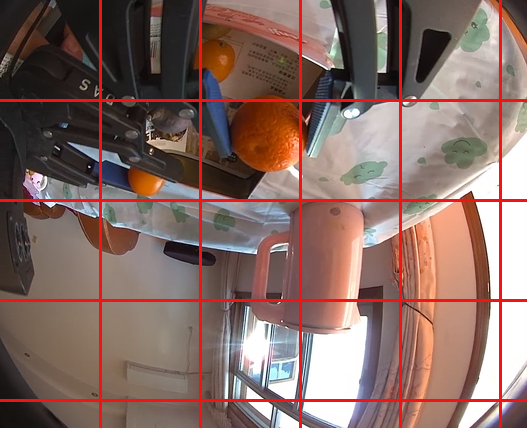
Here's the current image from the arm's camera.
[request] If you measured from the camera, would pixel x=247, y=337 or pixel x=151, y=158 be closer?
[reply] pixel x=151, y=158
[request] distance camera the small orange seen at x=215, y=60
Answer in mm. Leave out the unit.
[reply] 114
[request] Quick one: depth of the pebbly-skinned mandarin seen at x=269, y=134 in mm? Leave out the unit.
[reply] 99
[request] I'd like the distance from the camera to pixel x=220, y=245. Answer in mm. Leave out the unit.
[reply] 435
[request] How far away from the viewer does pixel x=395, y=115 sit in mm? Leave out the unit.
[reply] 161
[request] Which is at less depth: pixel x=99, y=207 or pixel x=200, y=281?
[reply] pixel x=99, y=207
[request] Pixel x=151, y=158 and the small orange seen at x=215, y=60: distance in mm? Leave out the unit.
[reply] 82
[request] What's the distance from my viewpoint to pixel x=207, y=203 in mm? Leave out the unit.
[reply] 369
